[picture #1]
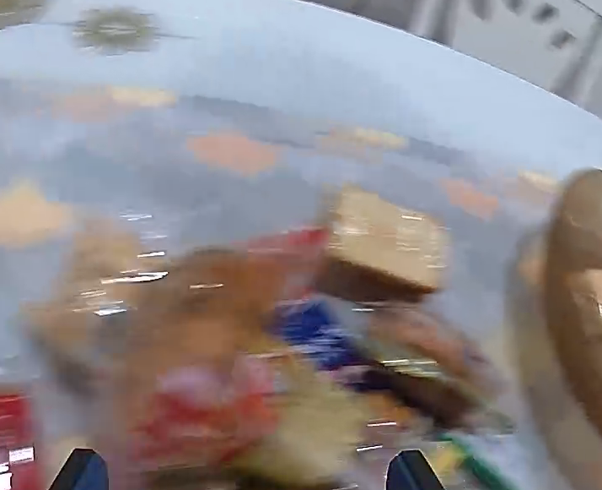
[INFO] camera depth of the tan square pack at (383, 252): 29.9 cm
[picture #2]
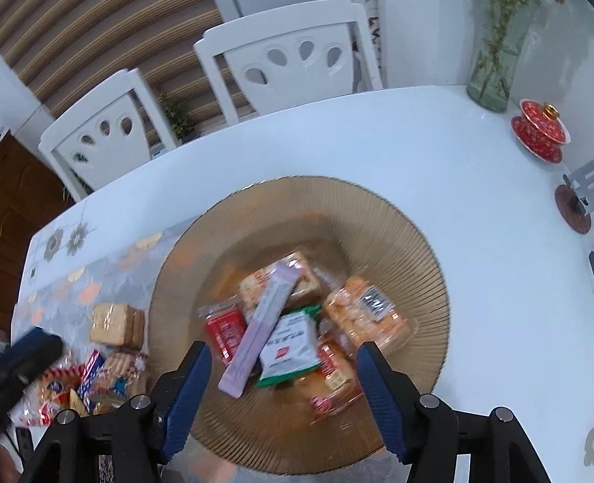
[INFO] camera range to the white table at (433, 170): 35.1 cm
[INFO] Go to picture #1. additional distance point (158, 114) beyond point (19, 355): 12.3 cm
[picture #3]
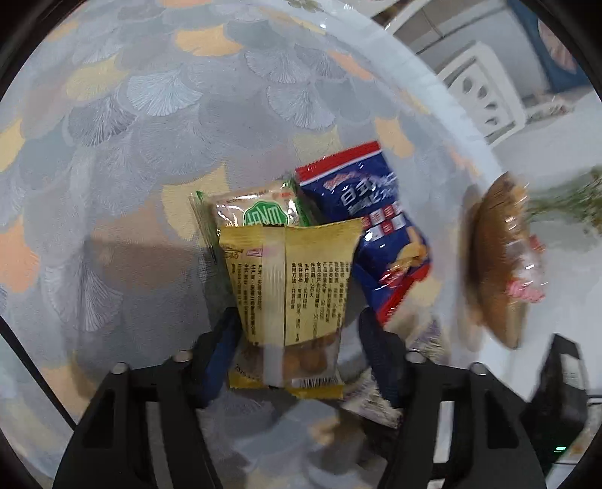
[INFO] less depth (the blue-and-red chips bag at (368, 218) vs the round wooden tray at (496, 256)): The blue-and-red chips bag
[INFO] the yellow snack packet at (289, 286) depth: 9.8 cm
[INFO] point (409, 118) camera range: 20.5 cm
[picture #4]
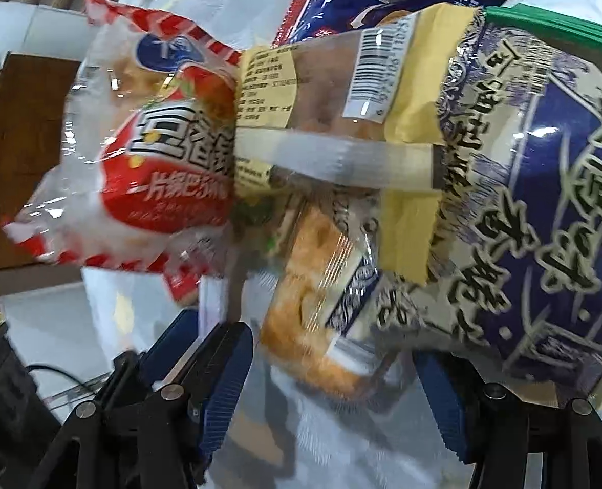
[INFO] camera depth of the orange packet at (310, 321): 10.7 cm
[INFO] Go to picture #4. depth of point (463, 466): 10.5 cm
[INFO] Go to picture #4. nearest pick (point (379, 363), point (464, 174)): Point (464, 174)
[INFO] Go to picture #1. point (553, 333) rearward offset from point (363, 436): 11.7 cm
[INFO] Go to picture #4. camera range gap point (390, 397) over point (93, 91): 4.6 cm
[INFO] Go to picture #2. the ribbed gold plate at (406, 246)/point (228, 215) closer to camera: The ribbed gold plate at (406, 246)
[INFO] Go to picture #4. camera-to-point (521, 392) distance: 9.1 cm
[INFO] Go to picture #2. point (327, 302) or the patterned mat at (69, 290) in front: Point (327, 302)
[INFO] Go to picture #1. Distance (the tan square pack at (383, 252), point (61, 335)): 18.1 cm
